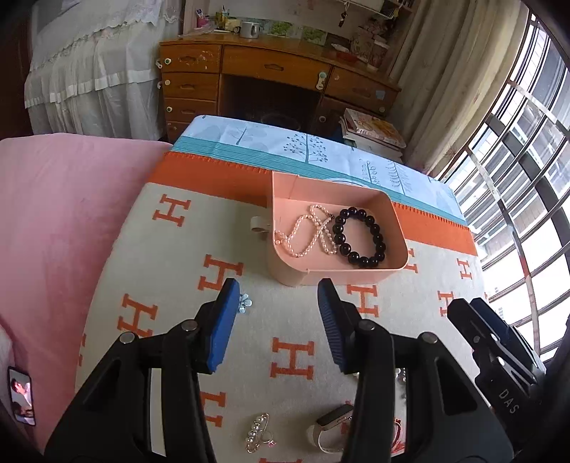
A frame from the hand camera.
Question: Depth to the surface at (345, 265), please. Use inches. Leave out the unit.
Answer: 10.5

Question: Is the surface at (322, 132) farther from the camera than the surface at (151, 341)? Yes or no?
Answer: Yes.

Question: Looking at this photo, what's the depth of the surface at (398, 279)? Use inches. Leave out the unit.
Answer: 10.8

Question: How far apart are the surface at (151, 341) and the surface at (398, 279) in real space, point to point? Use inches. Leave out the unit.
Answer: 12.0

